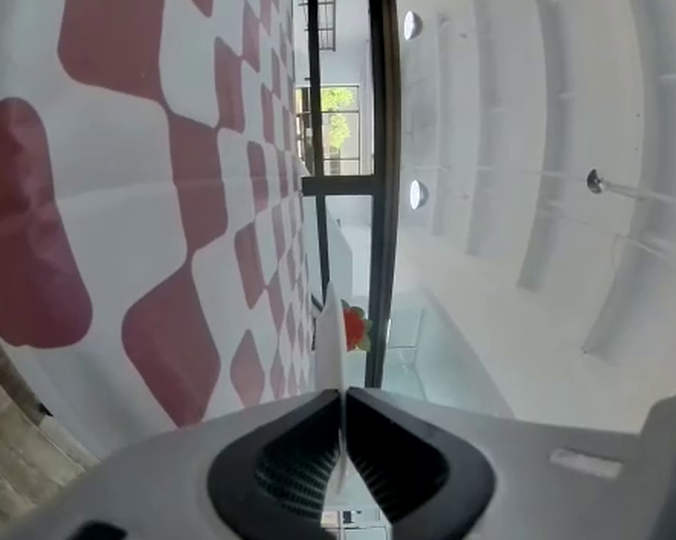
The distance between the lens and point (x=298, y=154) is sixty-one centimetres.
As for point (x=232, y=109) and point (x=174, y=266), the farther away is point (x=232, y=109).
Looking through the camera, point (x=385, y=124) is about sixty-five centimetres away.
